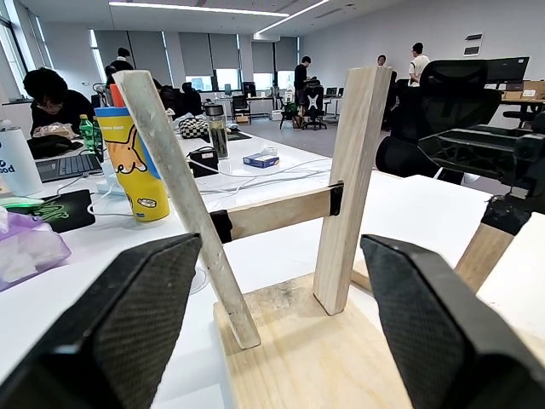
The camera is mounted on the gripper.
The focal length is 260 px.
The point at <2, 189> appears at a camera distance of 697 mm.
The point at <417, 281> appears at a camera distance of 62 mm.
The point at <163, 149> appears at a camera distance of 155 mm.
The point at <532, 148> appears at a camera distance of 164 mm.
